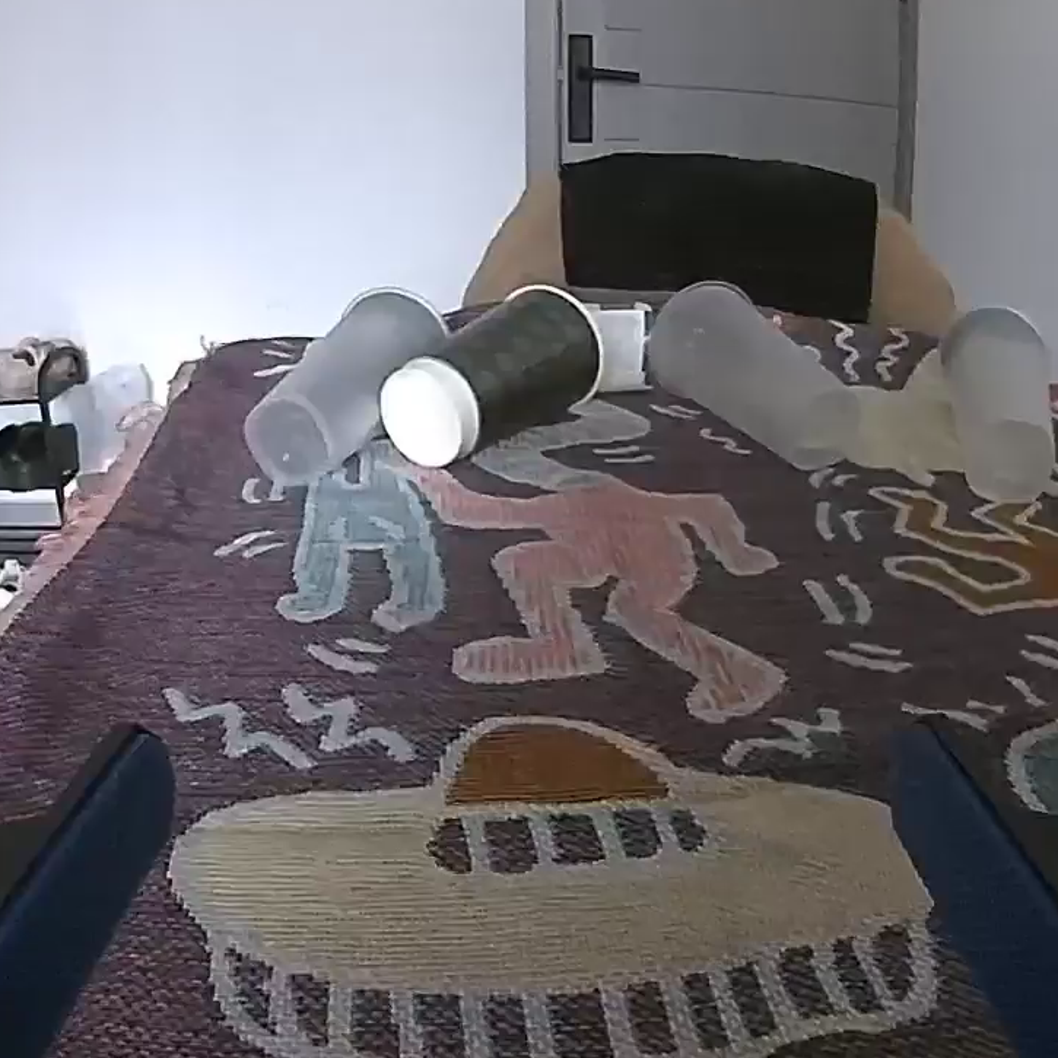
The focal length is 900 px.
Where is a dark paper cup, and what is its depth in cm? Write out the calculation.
Pixel: (524, 359)
Endpoints: (461, 329), (526, 428)
Span in pixels = sqrt((526 - 461)^2 + (428 - 329)^2) = 118 px
Actual span: about 7.0 cm
Distance from the camera = focal length * actual span / span in pixels = 900 * 7.0 / 118 = 53.4 cm
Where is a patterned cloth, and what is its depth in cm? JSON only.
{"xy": [531, 1019], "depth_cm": 18.8}
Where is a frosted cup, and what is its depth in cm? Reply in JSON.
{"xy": [321, 413], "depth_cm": 47.8}
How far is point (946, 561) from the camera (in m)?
0.404
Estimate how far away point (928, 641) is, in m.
0.339
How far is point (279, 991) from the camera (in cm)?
19.3
